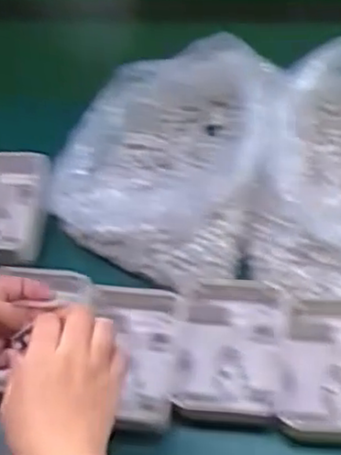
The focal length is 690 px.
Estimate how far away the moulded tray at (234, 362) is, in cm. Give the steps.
Edges: (227, 281), (227, 424)
Real size ~ 13.7 cm
Size in the image = 424 - 281 = 143 px
Depth = focal length * real size / size in the image = 690 * 13.7 / 143 = 66.1 cm
